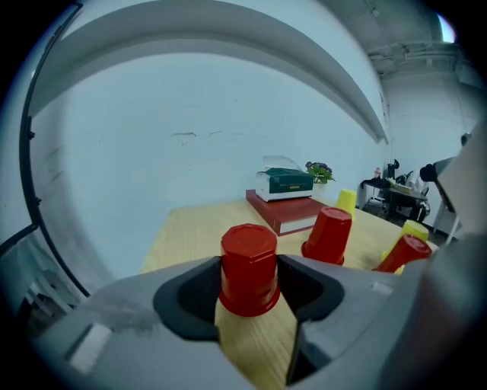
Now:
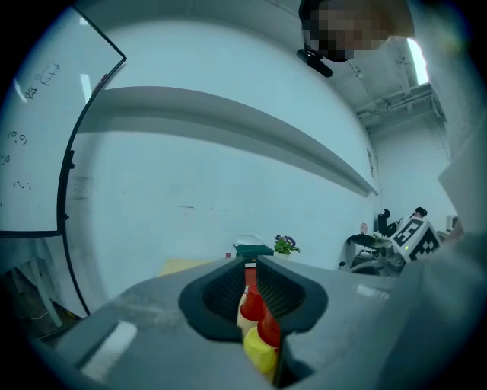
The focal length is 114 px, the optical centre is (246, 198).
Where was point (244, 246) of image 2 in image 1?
[276, 170]
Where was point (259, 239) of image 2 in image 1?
[292, 161]
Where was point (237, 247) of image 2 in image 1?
[267, 172]
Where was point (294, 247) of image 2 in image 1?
[330, 176]
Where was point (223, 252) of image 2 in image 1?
[242, 191]
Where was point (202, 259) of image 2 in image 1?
[217, 202]
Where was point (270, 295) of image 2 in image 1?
on the gripper
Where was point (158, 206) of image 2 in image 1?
[146, 141]
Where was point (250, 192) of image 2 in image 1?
[268, 111]
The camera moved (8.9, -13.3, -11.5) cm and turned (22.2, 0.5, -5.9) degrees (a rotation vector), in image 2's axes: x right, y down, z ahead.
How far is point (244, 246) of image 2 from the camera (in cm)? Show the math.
Same point in image 1: (276, 170)
Lens distortion: small
Without the rotation = (276, 170) rotated by (-22.2, -0.5, 5.9) degrees = (275, 218)
Disparity in x = 275 - 244 = 31 px
Pixels from centre = 275 - 246 = 29 px
Depth = (focal length * move right - pixels from centre * move ahead) / disparity = (114 * 8.9 - 29 * (-11.5)) / 31 = (1014.6 - (-333.5)) / 31 = 1348.1 / 31 = 43.5 cm
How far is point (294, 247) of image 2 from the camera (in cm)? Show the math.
Same point in image 1: (330, 176)
Lens distortion: too large to triangulate
Depth ≈ 49.2 cm
